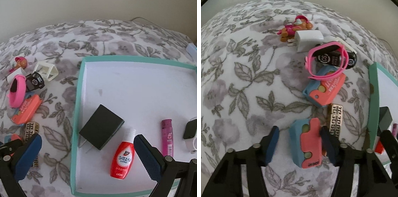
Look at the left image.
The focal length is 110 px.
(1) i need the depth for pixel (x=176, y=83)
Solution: ~20.2 cm
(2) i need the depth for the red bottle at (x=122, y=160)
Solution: ~12.6 cm
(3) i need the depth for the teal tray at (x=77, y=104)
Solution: ~16.4 cm
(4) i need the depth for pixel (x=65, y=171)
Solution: ~14.0 cm
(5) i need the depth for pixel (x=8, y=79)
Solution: ~18.6 cm
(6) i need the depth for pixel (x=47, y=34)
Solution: ~33.6 cm
